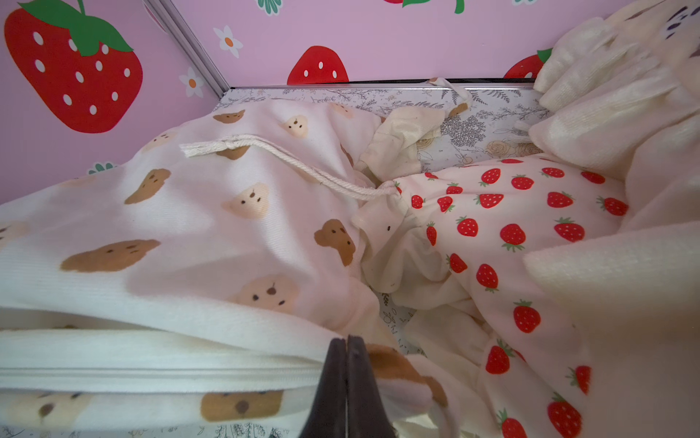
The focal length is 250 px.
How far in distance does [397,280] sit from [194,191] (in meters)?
0.198

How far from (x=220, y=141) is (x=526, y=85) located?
47.0cm

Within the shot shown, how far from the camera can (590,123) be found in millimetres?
204

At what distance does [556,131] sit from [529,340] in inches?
7.02

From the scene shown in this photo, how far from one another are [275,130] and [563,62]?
1.240ft

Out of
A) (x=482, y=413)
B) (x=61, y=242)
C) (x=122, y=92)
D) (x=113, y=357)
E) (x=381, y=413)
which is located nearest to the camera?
(x=381, y=413)

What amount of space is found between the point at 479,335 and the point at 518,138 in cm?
26.1

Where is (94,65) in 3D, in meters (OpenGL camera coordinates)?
(-0.445, 0.248, -0.432)

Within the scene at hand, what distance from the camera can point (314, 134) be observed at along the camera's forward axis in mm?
254

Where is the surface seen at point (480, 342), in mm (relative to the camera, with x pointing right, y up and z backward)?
(103, -90, -188)

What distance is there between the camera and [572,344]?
14.3 cm

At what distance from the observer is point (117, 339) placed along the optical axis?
0.096m

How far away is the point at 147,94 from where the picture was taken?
1.673 ft

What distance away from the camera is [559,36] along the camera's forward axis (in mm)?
354

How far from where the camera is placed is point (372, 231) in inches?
8.94

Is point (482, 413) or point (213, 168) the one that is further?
point (213, 168)

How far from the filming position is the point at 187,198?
0.539ft

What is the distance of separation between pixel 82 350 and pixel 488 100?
0.480 m

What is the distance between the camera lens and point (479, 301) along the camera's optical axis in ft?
0.624

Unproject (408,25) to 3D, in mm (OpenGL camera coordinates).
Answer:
(106, 303, -417)

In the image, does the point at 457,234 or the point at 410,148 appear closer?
the point at 457,234

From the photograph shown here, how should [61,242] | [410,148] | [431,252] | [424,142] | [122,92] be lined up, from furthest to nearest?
1. [122,92]
2. [424,142]
3. [410,148]
4. [431,252]
5. [61,242]

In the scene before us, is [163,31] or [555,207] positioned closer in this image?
[555,207]
